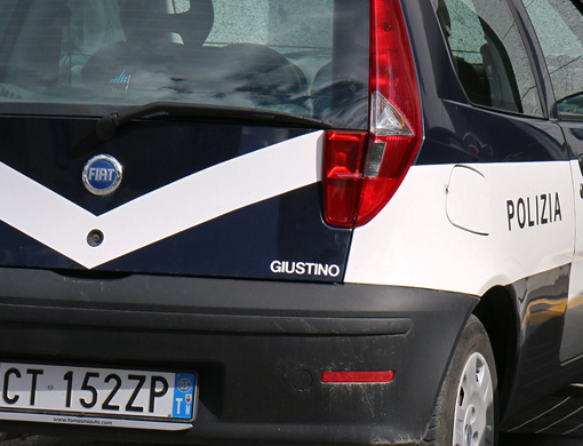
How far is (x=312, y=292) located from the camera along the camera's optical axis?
743 cm

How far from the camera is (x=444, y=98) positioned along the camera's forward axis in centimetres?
794

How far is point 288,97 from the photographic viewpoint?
7.66 metres

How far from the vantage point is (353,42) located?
776 centimetres

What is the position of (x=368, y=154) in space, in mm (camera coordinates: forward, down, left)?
(7533, -155, -176)

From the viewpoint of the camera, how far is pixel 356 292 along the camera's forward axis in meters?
7.44

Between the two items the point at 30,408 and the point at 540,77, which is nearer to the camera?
the point at 30,408

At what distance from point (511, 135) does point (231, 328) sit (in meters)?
1.46

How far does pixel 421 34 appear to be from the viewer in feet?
26.1

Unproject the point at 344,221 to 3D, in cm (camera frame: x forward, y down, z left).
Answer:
(749, 0, -12)

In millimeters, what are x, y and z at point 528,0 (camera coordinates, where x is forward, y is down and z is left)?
(9849, -663, -707)

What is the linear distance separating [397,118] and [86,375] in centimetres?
93

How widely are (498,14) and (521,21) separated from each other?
10.1 inches

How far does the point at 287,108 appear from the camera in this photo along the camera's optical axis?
7.63m

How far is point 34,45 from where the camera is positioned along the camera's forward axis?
8066mm

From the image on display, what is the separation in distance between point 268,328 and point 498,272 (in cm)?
96

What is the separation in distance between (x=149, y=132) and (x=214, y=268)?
0.40 metres

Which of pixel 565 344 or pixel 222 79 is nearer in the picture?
pixel 222 79

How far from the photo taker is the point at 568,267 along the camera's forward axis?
9316 mm

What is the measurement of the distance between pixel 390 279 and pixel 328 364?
0.82 ft

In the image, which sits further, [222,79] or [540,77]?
[540,77]
